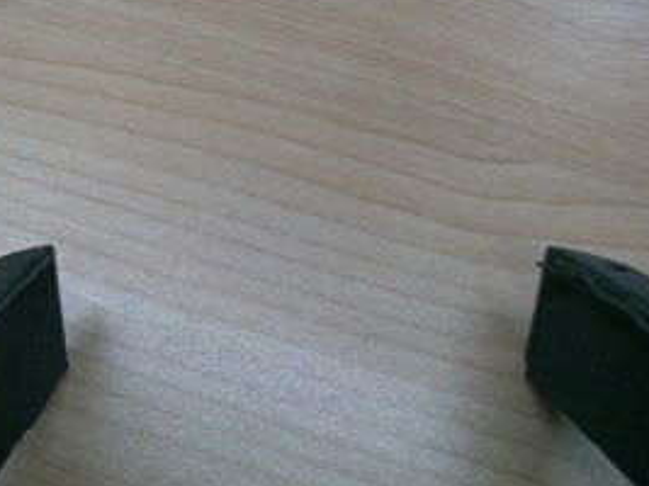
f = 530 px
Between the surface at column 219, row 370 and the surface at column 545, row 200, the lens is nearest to the surface at column 219, row 370.
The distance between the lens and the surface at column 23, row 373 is 70 mm.
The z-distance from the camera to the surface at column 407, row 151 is 126 mm.
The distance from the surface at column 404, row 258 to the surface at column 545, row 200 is 36 mm.
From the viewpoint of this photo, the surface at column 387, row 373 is 102 mm away.
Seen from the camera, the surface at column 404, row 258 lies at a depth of 113 mm.
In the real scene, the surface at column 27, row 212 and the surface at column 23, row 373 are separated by 49 mm, point to point.
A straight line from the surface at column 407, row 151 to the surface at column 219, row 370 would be 66 mm long.
